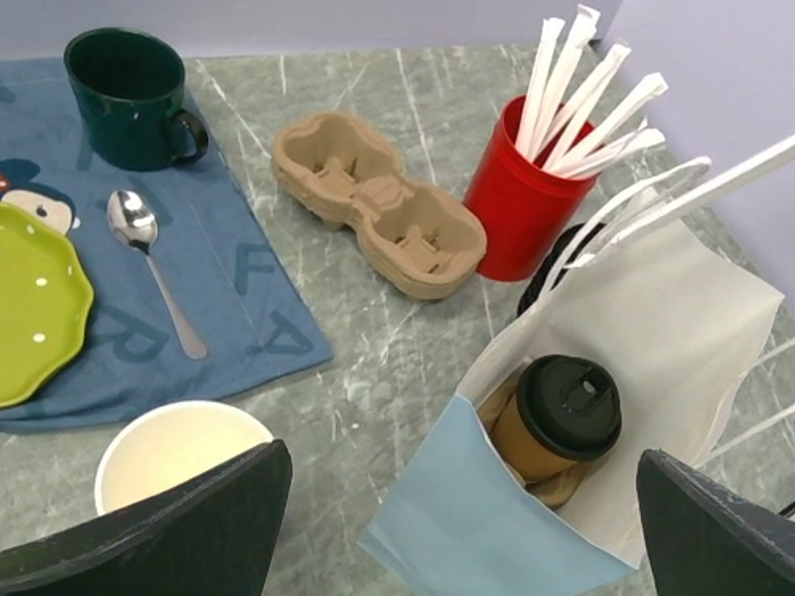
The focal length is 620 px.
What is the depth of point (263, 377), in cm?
51.6
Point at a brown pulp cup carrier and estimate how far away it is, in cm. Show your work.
Location: (422, 239)
Endpoints: (291, 124), (467, 279)
Span in pixels = √((467 − 291)² + (279 − 124)²) = 235 px
Real span ≈ 21.8 cm
Depth = focal length × real span / span in pixels = 620 × 21.8 / 235 = 57.5 cm
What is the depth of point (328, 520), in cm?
49.1
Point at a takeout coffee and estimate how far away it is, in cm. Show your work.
Location: (560, 420)
Endpoints: (534, 362), (573, 462)
Span in pixels = √((573 − 534)² + (462 − 362)²) = 107 px
Real span ≈ 8.0 cm
Depth = focal length × real span / span in pixels = 620 × 8.0 / 107 = 46.4 cm
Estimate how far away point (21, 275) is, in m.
0.483
